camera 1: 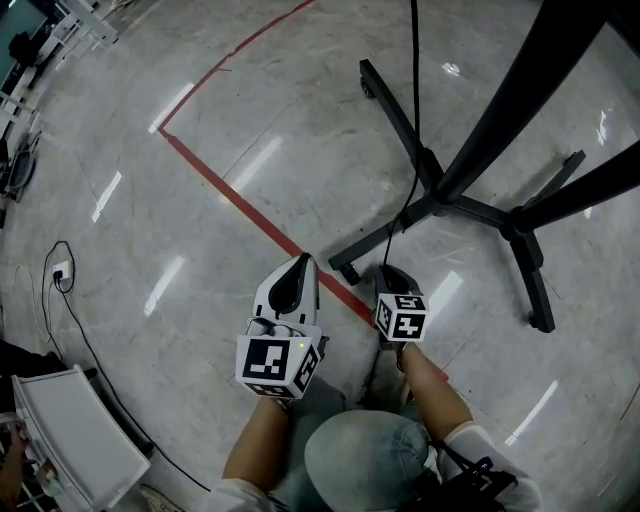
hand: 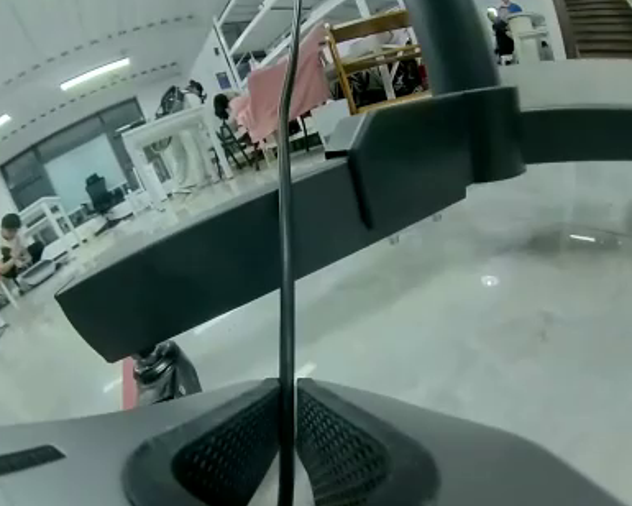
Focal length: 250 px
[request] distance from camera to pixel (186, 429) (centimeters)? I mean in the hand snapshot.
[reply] 5.9
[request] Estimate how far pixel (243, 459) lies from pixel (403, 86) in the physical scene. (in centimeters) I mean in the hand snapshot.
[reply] 224.6
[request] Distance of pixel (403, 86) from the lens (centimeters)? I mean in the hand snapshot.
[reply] 169.6
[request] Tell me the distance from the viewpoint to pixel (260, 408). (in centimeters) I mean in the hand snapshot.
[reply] 8.9
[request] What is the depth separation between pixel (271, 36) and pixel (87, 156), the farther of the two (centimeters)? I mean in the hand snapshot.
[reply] 132.6
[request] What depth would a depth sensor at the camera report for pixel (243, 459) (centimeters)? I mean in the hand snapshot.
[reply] 7.7
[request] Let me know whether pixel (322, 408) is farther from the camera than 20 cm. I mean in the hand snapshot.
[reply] nope
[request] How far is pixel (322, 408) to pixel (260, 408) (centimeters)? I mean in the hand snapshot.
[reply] 2.6
